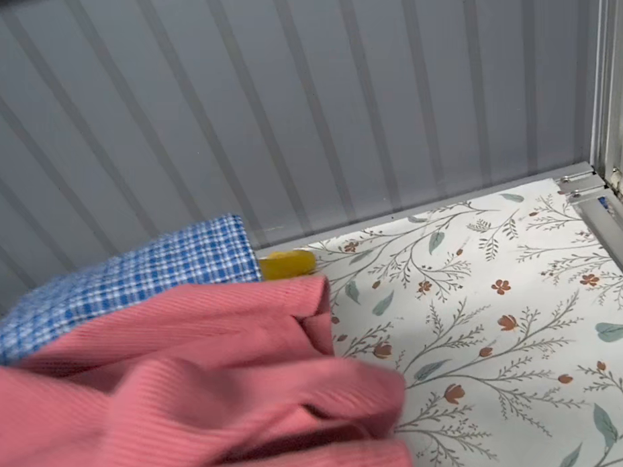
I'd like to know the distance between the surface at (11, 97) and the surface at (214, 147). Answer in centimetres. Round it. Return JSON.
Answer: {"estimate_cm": 18}
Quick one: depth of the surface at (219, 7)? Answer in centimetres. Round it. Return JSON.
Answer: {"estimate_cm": 44}
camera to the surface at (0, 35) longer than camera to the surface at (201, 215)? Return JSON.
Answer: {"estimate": false}
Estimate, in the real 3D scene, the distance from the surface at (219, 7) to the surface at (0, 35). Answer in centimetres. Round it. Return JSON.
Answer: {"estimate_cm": 19}
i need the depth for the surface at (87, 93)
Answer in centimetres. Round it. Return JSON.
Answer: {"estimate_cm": 50}
